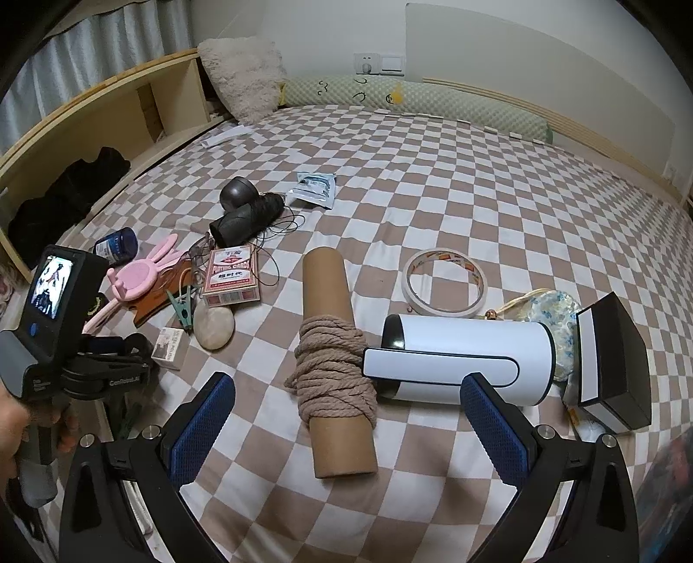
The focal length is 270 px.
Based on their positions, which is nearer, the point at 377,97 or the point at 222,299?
the point at 222,299

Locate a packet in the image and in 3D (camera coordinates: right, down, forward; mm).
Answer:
(314, 184), at (-48, -161, 355)

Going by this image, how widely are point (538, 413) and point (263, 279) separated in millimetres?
308

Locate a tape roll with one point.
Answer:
(446, 282)

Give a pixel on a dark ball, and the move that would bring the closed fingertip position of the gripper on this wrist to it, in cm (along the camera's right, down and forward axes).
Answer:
[236, 193], offset (-15.6, -18.1, 19.8)

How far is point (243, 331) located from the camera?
0.252 metres

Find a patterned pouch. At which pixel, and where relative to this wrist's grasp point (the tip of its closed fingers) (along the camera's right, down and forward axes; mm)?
[559,312], offset (204, -22, 72)

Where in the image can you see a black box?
[615, 355]

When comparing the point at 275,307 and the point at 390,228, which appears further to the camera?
the point at 390,228

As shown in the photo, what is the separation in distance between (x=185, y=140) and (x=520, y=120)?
999mm

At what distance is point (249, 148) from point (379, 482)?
63.7 centimetres

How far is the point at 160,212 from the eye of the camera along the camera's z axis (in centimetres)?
37.6

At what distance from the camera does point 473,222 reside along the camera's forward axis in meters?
0.317

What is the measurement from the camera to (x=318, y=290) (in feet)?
0.731

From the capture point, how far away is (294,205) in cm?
36.5

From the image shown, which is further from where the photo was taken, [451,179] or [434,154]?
[434,154]

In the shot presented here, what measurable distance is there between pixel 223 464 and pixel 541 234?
46.0 centimetres

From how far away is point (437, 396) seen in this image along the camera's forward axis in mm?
164

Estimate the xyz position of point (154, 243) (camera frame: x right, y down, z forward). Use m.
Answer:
(-0.301, -0.085, 0.330)

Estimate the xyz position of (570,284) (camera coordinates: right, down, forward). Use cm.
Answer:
(27.4, -1.7, 24.7)

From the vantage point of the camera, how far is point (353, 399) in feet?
0.502

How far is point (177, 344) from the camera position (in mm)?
225

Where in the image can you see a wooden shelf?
[108,113]
